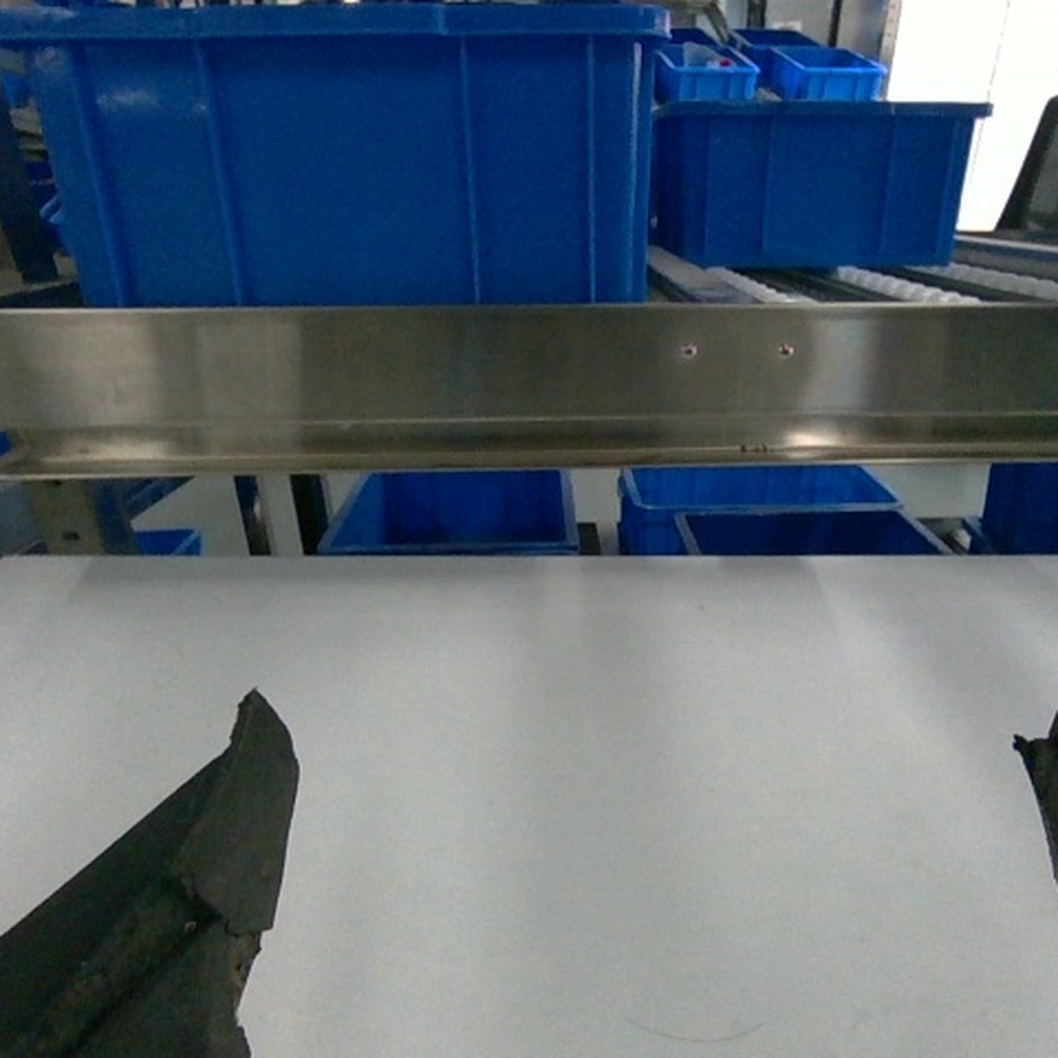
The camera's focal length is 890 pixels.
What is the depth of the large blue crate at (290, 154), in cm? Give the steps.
Physical span ≈ 32.4 cm
Opposite edges: (52, 156), (650, 152)
Apparent span = √((650 − 52)² + (156 − 152)²) = 598 px
Depth = focal length × physical span ÷ apparent span = 890 × 32.4 ÷ 598 = 48.2 cm
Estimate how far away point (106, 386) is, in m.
0.512
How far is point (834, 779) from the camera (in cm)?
44.5
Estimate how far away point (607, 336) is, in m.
0.513
